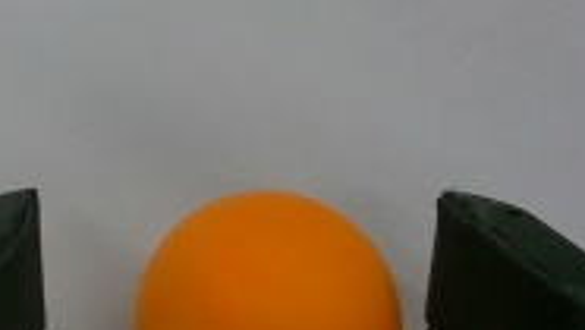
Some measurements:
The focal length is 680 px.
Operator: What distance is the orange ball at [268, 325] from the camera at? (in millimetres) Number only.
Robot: 86
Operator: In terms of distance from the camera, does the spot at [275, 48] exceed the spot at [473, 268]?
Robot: yes
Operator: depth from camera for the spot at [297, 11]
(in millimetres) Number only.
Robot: 163
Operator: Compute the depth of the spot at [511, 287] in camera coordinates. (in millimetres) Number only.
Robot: 85
